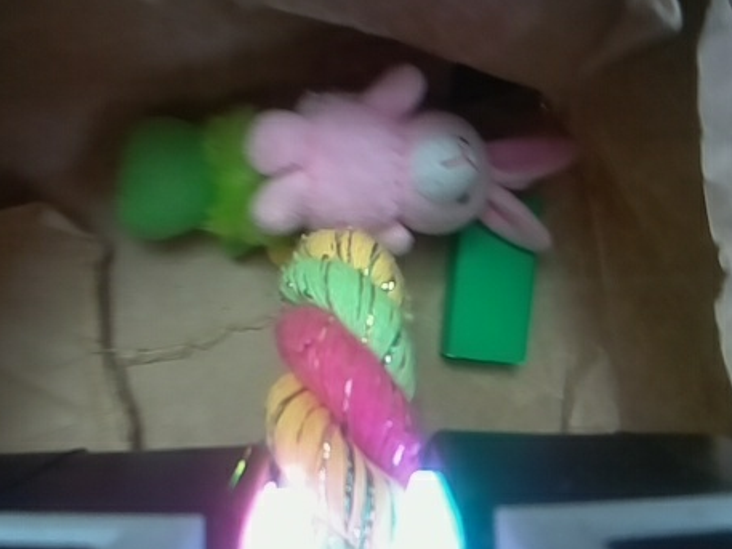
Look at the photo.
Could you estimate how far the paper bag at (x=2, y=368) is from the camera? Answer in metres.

Roughly 0.159 metres

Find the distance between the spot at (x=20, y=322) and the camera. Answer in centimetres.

Roughly 16.2 centimetres

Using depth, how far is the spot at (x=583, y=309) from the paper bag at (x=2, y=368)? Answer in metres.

Roughly 0.204 metres

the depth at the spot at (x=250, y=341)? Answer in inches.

Roughly 7.3 inches

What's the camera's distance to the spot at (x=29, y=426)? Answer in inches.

Roughly 6.3 inches

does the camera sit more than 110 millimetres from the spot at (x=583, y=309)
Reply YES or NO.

YES

